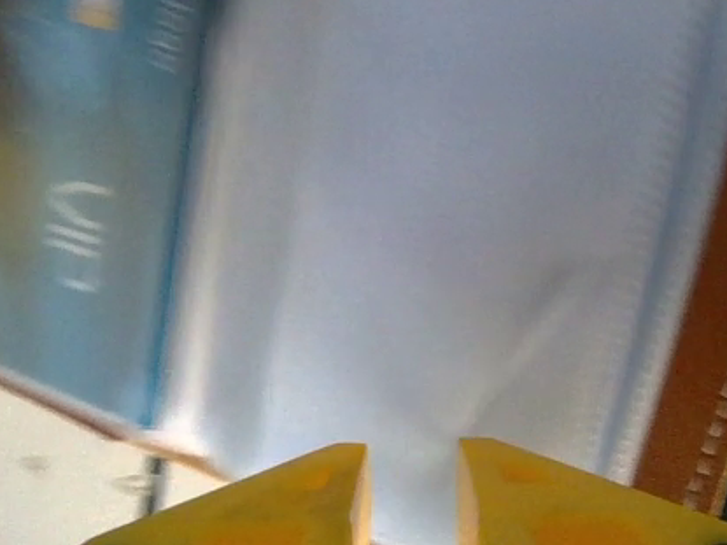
[request] Which is nearest the camera out of the spot at (184,340) and the spot at (426,268)?
[reply] The spot at (426,268)
[request] Of the spot at (338,49) and the spot at (188,538), which lies nearer to the camera?
[reply] The spot at (188,538)
[request] Report the depth value at the spot at (176,365). A rough figure will do.
[reply] 13 centimeters
[request] The spot at (130,211) — depth? A rough figure will do.
[reply] 13 centimeters
[request] Estimate the distance from the camera to the spot at (65,403). A rough figure will do.
[reply] 14 centimeters
